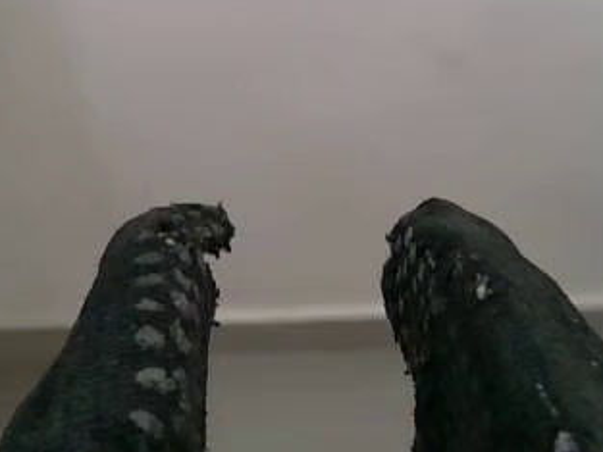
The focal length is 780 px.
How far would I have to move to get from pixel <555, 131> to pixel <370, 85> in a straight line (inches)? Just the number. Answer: 8
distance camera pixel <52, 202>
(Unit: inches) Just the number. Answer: 34
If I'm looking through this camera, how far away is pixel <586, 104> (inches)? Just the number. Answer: 33
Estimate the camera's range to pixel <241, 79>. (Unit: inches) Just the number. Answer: 31
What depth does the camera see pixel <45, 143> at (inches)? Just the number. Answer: 32
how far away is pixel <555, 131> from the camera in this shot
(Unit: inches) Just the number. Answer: 33
